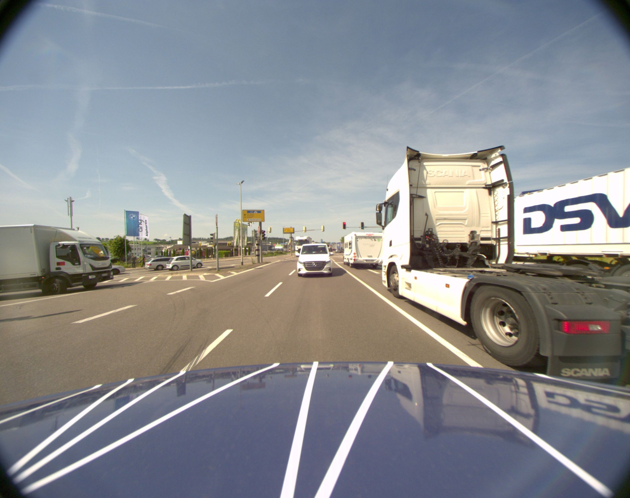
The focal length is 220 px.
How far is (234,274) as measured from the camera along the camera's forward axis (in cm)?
1578

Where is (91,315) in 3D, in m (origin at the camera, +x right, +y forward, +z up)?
(-6.44, 6.33, -1.82)

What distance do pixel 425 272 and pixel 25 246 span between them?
58.1ft

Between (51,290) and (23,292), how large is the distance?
3.00 ft

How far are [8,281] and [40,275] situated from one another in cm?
119

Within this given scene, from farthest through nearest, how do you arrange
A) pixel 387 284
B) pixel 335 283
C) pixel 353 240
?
pixel 353 240, pixel 335 283, pixel 387 284

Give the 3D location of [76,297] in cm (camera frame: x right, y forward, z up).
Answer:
(-1133, 1046, -218)

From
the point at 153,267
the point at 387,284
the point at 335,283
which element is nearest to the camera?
the point at 387,284

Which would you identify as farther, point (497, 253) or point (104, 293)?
point (104, 293)

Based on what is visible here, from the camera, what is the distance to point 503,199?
18.2 feet

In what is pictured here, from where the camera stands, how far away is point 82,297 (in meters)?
10.5

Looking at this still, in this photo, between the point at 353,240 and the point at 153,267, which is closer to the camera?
the point at 353,240

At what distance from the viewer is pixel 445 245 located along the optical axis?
567 cm

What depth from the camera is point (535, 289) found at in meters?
3.18

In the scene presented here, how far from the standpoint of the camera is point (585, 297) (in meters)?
3.06

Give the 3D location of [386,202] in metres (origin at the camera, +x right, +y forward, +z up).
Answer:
(2.23, 7.02, 1.56)

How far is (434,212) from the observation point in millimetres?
5669

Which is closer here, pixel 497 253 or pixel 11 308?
pixel 497 253

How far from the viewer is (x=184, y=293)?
29.5 ft

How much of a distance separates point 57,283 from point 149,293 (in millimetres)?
5926

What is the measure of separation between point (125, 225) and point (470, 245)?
3950 centimetres

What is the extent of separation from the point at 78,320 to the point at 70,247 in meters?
8.19

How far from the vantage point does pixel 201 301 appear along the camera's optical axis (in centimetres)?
753
